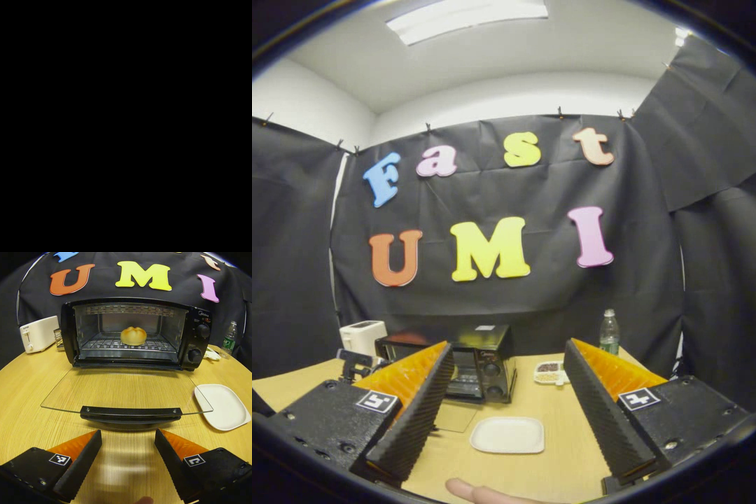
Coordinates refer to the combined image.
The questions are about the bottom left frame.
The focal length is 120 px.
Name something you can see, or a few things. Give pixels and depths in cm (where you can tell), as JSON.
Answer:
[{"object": "dark door handle", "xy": [131, 413], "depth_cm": 13.9}, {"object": "green-labelled bottle", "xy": [229, 340]}, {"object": "round bread roll", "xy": [133, 336], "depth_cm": 26.1}, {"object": "white plate", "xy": [222, 406], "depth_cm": 17.1}, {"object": "white toaster", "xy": [39, 334], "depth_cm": 34.1}]

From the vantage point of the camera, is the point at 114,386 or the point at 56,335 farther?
the point at 56,335

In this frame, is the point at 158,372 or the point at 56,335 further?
the point at 56,335

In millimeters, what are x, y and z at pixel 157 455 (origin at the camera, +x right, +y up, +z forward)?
(40, -113, 118)

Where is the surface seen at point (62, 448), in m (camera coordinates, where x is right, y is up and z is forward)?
(-0.062, -0.076, 0.081)

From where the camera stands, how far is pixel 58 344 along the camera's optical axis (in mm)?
385

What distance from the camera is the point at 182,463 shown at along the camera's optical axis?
0.059 m

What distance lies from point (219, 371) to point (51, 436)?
0.451 meters

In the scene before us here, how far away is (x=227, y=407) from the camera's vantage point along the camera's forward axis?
0.551 ft

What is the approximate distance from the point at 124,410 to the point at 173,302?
0.752 ft

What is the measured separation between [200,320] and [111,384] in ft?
0.784

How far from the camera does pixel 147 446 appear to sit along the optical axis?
131mm

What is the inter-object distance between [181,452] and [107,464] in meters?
0.091

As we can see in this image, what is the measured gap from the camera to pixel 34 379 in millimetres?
250

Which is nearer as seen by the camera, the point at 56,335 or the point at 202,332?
the point at 202,332

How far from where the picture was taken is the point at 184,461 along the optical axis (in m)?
0.060

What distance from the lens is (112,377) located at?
0.258m

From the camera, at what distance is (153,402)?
0.197 m
